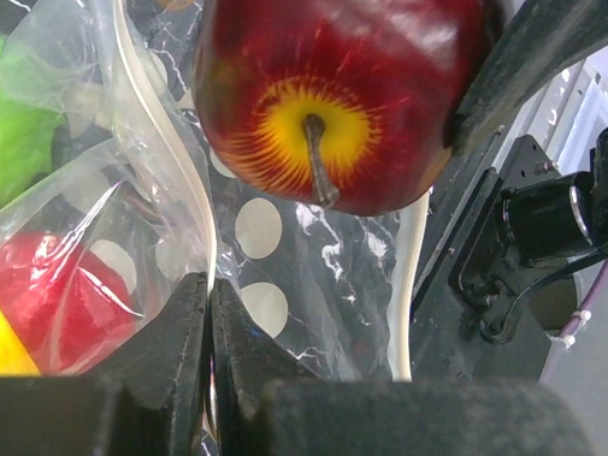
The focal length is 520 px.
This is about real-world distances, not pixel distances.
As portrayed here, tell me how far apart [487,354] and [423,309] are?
7.1 cm

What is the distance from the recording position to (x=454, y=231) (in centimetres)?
42.4

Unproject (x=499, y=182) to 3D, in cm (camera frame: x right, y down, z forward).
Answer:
(16.2, -3.9, 47.2)

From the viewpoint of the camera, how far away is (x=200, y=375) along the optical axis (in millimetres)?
93

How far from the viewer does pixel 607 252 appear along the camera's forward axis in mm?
391

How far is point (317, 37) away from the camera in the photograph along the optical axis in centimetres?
9.9

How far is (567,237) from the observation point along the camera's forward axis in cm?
41.4

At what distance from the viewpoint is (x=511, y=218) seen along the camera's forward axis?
44.4 centimetres

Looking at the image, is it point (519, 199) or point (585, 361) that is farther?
point (585, 361)

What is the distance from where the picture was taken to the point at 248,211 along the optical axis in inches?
12.01

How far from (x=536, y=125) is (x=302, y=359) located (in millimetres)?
372

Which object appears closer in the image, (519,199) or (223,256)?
(223,256)

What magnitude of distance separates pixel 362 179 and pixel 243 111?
0.097 ft

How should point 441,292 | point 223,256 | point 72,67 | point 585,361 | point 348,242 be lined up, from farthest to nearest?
point 585,361
point 441,292
point 348,242
point 223,256
point 72,67

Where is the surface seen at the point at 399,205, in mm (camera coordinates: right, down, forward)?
(21, -5, 123)

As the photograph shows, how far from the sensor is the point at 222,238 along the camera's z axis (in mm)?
289

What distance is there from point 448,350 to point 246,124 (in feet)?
1.04
